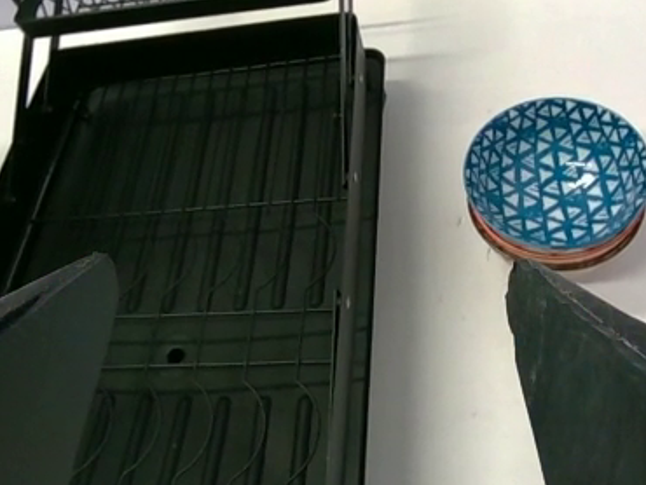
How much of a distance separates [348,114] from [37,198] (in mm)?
275

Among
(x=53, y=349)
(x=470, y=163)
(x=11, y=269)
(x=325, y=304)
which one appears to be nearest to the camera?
(x=53, y=349)

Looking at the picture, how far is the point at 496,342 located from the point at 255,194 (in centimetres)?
22.2

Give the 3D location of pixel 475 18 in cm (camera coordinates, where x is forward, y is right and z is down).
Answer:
(64.6, 14.7, -21.5)

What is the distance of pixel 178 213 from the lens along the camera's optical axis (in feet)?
1.880

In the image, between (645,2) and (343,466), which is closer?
(343,466)

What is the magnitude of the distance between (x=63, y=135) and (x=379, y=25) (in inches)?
12.51

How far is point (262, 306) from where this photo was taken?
0.513m

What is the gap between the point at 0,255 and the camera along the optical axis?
53.4 centimetres

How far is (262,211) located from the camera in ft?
1.823

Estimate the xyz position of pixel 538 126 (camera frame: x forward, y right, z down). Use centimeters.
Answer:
(48.2, 15.3, -8.3)

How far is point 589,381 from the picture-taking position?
4.03 inches

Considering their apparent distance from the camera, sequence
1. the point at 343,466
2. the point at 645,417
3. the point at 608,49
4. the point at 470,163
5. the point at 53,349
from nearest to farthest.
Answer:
the point at 645,417
the point at 53,349
the point at 343,466
the point at 470,163
the point at 608,49

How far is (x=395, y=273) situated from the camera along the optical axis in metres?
0.530

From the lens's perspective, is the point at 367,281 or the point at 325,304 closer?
the point at 367,281

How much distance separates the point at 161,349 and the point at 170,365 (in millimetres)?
17

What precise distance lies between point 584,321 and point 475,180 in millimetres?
372

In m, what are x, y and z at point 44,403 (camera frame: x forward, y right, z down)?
(0.118, -0.047, 0.027)

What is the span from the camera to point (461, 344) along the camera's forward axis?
489 mm

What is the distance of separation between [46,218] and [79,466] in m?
0.211

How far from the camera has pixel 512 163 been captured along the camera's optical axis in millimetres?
492

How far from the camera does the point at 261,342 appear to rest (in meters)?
0.498

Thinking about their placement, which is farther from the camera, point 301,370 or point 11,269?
point 11,269
